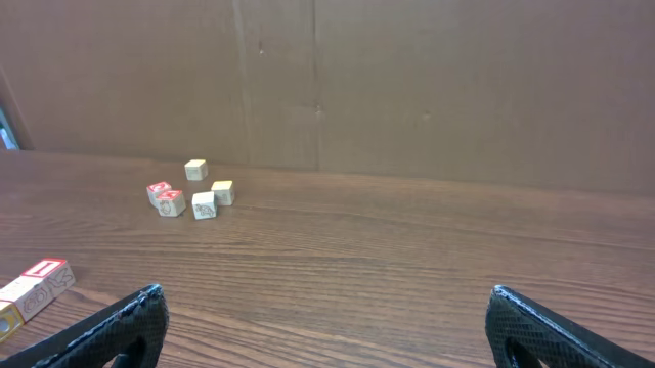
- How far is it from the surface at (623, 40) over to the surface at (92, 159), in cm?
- about 99.2 cm
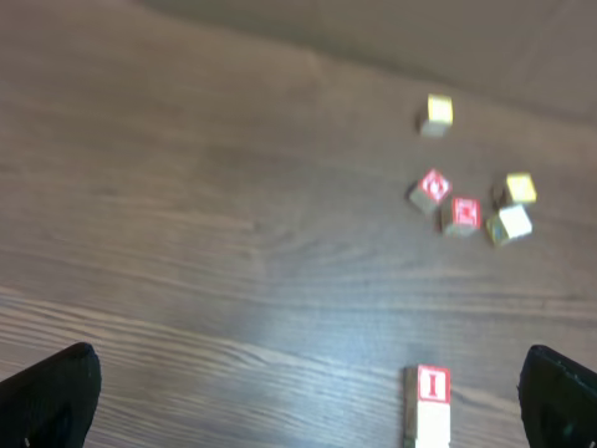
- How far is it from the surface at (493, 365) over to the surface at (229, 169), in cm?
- about 34.2 cm
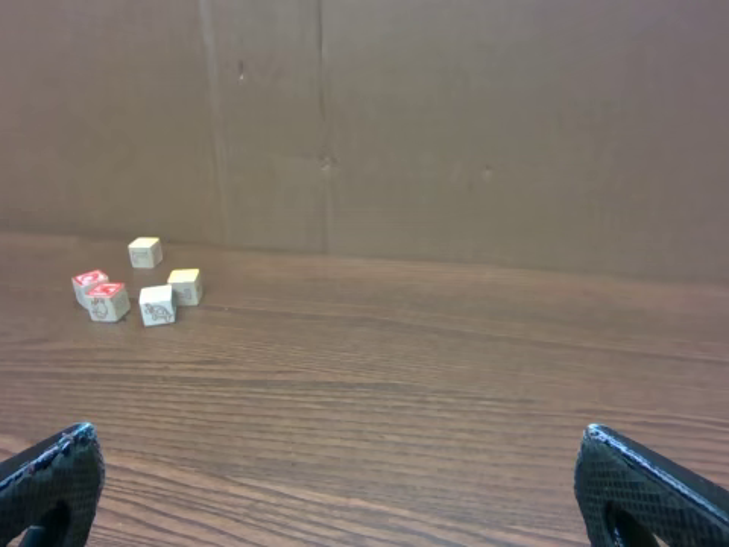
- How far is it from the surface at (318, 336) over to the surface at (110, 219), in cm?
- about 43.3 cm
